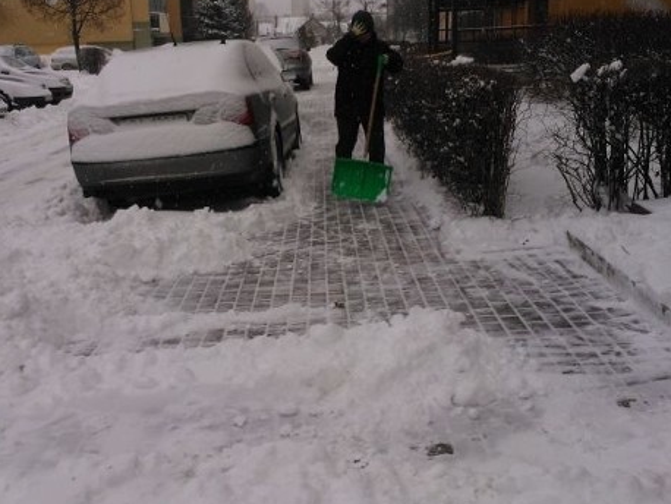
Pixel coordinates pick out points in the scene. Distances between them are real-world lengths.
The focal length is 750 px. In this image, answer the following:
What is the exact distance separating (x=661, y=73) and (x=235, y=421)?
4098mm

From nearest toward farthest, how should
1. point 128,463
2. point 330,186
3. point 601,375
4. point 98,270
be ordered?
point 128,463 < point 601,375 < point 98,270 < point 330,186

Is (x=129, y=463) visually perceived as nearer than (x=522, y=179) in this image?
Yes

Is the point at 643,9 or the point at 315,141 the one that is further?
the point at 643,9

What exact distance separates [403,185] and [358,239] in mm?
2138

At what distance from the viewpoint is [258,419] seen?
3268 mm

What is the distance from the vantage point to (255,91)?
7.13 meters

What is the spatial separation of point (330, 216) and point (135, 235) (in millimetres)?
1914

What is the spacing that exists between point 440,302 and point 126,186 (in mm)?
3540

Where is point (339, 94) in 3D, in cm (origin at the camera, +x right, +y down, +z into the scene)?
(4, -168, 798)

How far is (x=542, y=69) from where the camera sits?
11.3 metres

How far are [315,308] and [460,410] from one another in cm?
148

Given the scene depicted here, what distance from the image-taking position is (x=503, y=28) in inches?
684

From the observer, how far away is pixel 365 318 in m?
4.38

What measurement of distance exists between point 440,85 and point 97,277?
338 cm

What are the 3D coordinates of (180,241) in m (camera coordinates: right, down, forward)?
(-1.21, -0.09, 5.81)

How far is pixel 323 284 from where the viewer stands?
5036 millimetres

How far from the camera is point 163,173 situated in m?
6.75

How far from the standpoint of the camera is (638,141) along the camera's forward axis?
593 centimetres

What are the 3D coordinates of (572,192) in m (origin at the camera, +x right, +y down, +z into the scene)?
(1.89, -0.48, 6.11)

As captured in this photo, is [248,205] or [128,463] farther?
[248,205]

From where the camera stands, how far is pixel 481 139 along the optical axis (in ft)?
19.7

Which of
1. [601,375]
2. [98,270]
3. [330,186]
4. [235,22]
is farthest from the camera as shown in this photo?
[235,22]
